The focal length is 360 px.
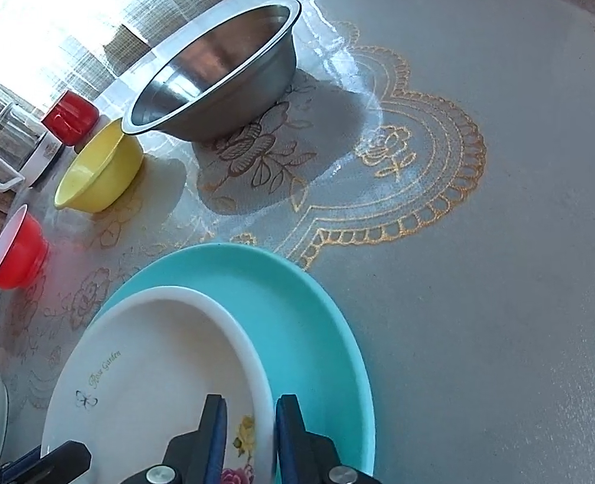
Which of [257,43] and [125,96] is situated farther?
[125,96]

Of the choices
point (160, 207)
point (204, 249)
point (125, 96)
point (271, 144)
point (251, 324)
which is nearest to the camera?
point (251, 324)

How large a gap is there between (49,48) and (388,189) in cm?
112.5

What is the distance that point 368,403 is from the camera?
0.111 m

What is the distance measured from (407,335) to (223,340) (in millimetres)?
74

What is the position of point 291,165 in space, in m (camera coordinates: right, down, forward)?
(-0.003, -0.048, 0.222)

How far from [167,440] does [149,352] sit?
0.047 metres

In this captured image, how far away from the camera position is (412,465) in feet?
0.344

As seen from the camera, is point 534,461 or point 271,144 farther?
point 271,144

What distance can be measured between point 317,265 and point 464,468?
0.110 m

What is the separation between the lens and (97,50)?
865 mm

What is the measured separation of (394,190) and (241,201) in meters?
0.097

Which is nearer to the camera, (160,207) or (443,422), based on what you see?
(443,422)

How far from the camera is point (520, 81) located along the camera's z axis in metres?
0.178

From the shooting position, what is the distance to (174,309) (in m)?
0.156

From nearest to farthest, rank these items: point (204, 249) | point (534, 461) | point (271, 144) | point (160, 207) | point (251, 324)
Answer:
1. point (534, 461)
2. point (251, 324)
3. point (204, 249)
4. point (271, 144)
5. point (160, 207)

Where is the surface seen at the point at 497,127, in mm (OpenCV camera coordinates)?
(108, -66, 168)

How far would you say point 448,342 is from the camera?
0.125 m

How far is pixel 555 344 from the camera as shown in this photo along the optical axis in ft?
0.344

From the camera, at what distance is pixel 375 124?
0.684ft

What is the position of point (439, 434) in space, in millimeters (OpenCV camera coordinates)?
(52, 64, 108)

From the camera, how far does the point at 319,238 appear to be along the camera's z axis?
18.1cm

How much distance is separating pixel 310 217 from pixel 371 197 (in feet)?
0.111
